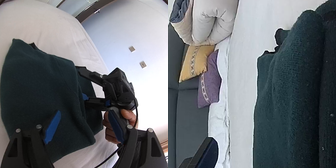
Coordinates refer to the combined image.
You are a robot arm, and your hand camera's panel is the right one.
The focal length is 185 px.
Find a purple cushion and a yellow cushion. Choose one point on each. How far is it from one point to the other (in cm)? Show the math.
Purple cushion: at (210, 87), depth ≈ 123.8 cm
Yellow cushion: at (194, 63), depth ≈ 135.4 cm
Gap in the image plane ≈ 26.7 cm
Depth gap = 135.4 - 123.8 = 11.6 cm
Straight-line distance = √(gap in the image plane² + depth gap²) = √(26.7² + 11.6²) = 29.1 cm
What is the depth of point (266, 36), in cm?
35.0
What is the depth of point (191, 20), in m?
1.03
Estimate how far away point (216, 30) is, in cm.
108.6
